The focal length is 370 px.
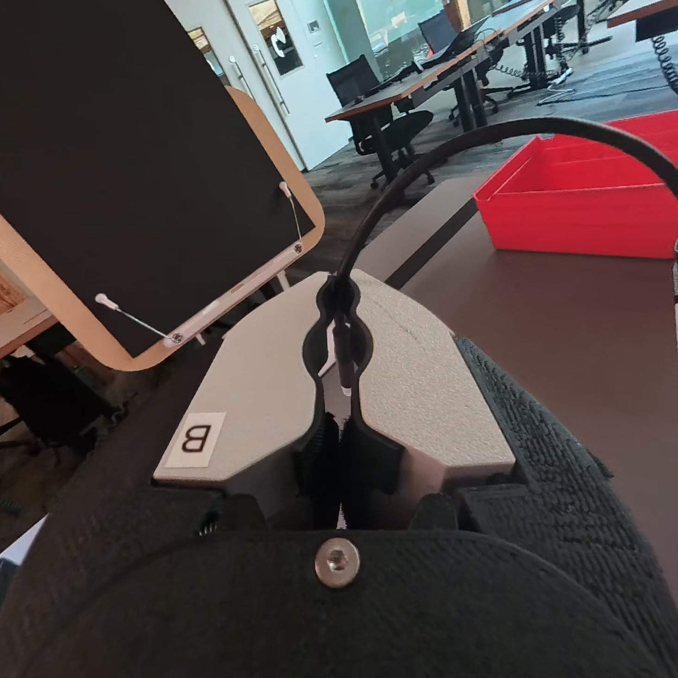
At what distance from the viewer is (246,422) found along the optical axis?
2.96 inches

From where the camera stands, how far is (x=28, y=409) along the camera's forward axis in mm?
1767

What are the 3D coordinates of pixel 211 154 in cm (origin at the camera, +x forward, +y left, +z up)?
(44.9, 15.8, 23.2)

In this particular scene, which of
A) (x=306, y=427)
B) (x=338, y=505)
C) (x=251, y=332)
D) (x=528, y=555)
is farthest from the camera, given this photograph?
(x=338, y=505)

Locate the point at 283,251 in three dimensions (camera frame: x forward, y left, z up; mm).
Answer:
(495, 74, 120)

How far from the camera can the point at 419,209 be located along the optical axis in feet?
2.732

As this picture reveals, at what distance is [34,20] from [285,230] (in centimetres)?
33.6

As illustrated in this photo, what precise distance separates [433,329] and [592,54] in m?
5.288

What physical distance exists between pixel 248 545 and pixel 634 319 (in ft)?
1.539

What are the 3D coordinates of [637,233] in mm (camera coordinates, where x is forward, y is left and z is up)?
(424, -348, 125)

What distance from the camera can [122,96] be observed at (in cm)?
40.3

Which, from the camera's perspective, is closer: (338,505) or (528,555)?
(528,555)

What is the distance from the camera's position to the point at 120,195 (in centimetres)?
40.9

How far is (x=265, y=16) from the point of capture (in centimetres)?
425.1

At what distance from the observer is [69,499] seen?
0.064 meters

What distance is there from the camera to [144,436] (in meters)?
0.073

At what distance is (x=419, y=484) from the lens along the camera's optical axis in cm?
6.7

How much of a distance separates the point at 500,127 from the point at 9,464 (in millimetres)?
3058

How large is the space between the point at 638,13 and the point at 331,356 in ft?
5.615

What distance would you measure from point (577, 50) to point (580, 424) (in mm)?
5423

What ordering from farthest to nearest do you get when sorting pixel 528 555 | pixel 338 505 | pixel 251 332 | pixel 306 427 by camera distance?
pixel 338 505
pixel 251 332
pixel 306 427
pixel 528 555
